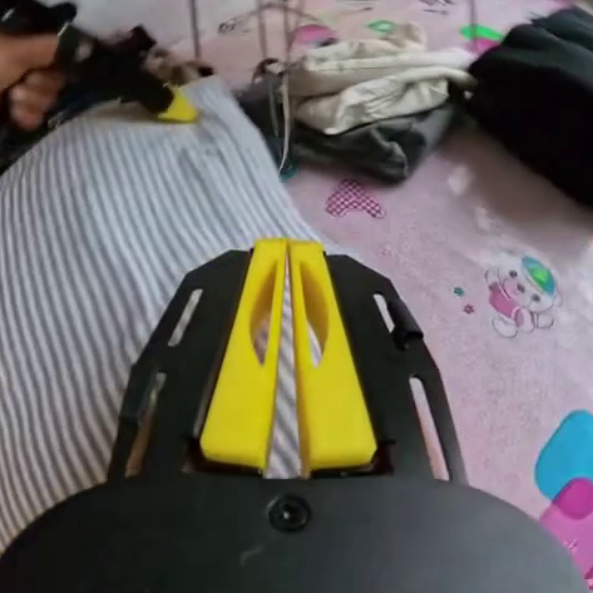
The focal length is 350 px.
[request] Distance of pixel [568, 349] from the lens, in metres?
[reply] 0.512 metres
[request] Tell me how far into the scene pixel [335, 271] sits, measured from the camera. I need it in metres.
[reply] 0.103 metres
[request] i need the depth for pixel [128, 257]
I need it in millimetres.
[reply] 238 millimetres
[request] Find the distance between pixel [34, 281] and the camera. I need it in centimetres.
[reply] 22.6 centimetres
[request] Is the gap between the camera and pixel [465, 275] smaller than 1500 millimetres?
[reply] yes
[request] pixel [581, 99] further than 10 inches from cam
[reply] yes
